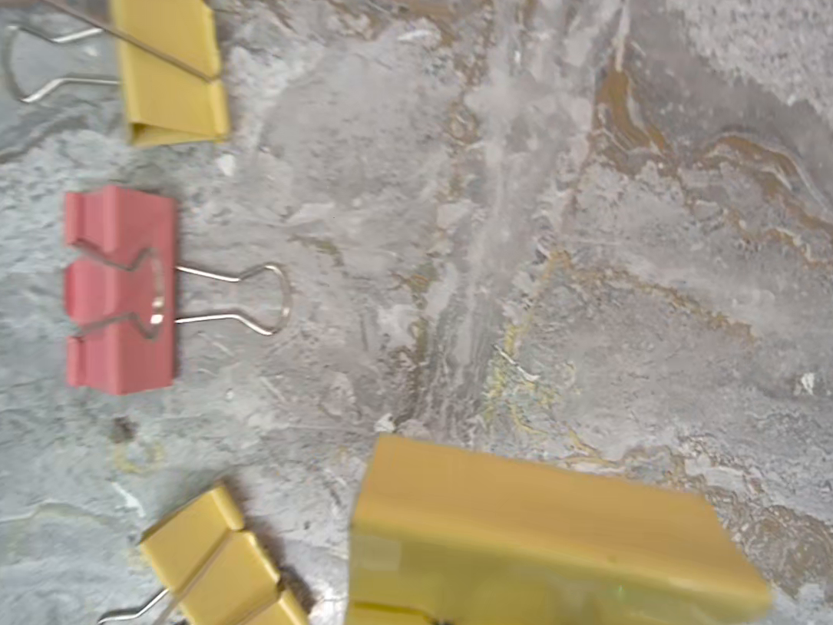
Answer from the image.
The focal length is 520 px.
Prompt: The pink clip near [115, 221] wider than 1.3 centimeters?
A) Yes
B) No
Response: A

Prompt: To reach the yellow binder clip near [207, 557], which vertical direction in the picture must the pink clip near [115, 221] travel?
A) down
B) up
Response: A

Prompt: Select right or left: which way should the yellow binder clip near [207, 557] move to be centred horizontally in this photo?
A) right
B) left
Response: A

